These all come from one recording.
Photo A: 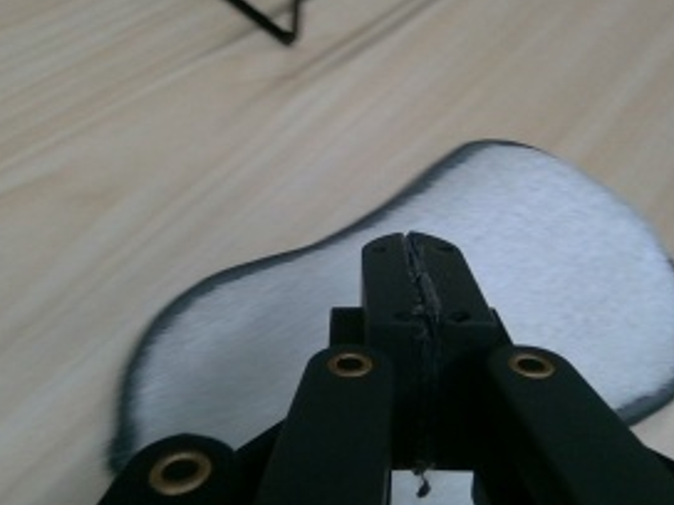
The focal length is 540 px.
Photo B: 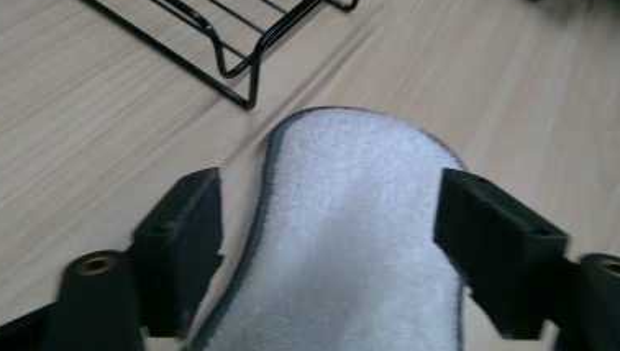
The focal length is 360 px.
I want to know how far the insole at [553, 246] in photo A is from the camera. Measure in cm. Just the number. 17.5
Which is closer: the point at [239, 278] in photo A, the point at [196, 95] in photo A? point at [239, 278] in photo A
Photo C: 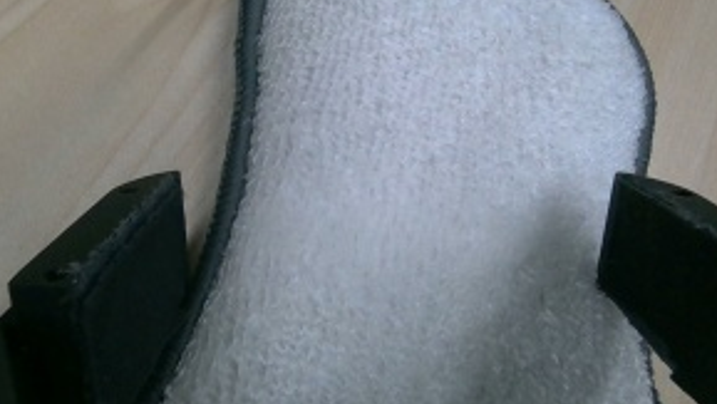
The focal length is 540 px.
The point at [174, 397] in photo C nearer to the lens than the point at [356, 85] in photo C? yes
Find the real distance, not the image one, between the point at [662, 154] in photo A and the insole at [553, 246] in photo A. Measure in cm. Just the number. 8.2
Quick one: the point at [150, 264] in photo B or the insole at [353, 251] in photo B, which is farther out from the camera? insole at [353, 251] in photo B
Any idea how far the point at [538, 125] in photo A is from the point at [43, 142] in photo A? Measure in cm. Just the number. 17.8
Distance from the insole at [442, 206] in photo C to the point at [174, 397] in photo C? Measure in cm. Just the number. 5.5
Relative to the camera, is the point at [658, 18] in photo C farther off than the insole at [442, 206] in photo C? yes
